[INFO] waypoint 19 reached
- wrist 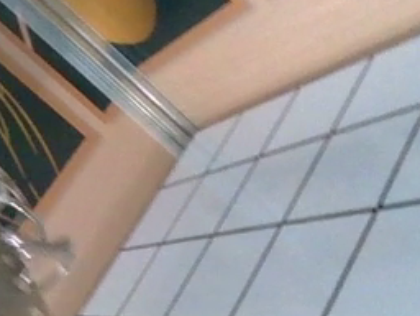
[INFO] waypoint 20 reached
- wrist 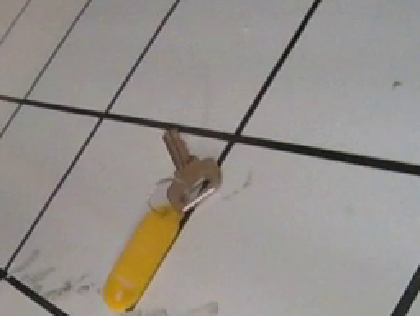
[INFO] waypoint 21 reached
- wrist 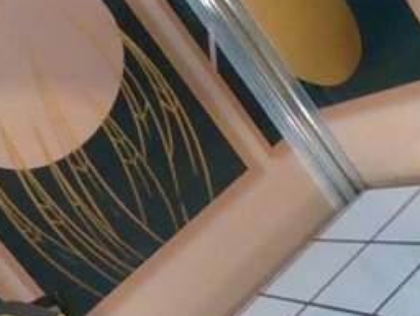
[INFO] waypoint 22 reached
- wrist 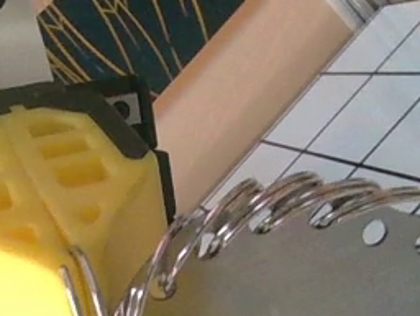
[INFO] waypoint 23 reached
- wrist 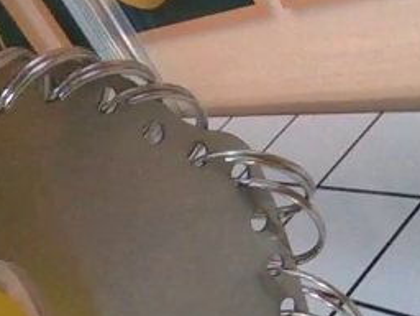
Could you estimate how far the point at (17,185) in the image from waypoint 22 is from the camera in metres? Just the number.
0.115
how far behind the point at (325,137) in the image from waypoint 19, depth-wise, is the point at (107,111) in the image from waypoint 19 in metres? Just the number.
0.287
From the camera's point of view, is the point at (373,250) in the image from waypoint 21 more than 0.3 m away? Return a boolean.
true
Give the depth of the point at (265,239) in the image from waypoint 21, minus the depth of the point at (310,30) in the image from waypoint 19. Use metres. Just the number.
0.174
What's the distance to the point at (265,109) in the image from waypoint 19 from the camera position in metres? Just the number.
0.764
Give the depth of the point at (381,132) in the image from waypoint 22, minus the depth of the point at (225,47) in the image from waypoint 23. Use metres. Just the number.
-0.150
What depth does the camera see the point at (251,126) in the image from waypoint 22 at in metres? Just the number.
0.818
